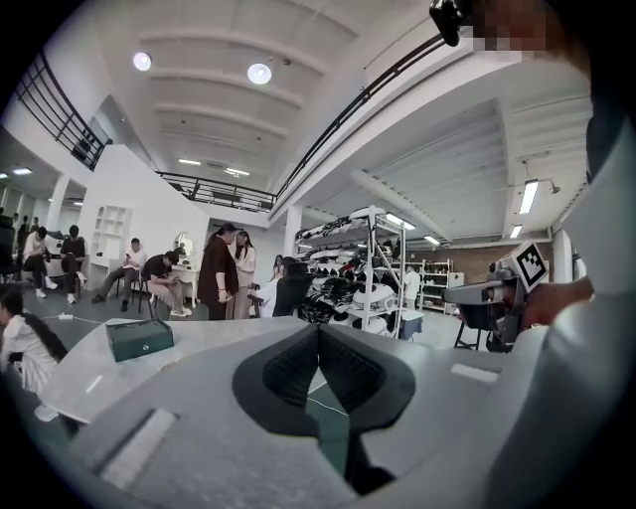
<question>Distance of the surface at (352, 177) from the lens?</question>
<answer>roughly 215 centimetres</answer>
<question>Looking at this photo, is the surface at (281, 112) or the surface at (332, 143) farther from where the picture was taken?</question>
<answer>the surface at (281, 112)</answer>
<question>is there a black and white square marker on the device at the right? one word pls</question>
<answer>Yes</answer>
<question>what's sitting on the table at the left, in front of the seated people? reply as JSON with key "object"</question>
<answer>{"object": "dark green box"}</answer>
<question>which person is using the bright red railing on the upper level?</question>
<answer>The upper-level railing is black, not red, and I don't see anyone using it.</answer>
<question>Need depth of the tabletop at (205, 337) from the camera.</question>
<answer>roughly 56 centimetres</answer>
